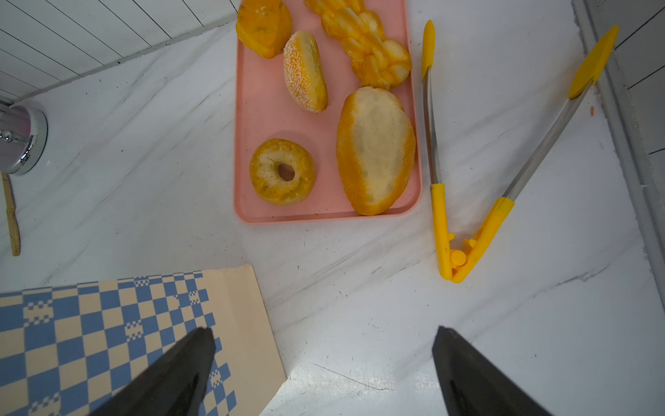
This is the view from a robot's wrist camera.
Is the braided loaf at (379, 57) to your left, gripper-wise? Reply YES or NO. NO
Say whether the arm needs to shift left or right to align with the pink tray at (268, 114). Left
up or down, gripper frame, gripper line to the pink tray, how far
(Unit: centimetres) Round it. 5 centimetres up
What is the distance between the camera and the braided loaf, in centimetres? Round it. 31 centimetres
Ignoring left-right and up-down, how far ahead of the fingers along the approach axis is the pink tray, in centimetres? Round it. 33 centimetres
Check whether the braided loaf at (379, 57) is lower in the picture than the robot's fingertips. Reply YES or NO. NO
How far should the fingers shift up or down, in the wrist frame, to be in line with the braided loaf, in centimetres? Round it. 12 centimetres up
